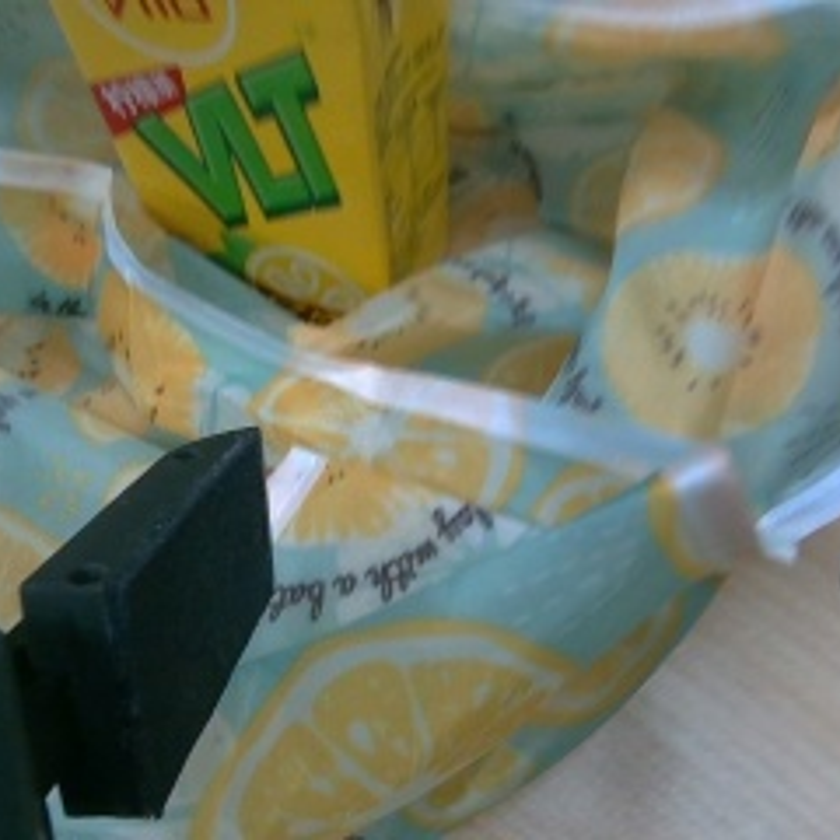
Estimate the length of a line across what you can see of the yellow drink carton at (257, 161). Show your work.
Real size ≈ 7.1 cm
Edge pixels: (124, 161), (446, 161)
Size in the image = 446 - 124 = 322 px
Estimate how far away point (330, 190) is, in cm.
15.9
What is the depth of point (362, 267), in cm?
17.4
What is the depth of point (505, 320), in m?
0.176
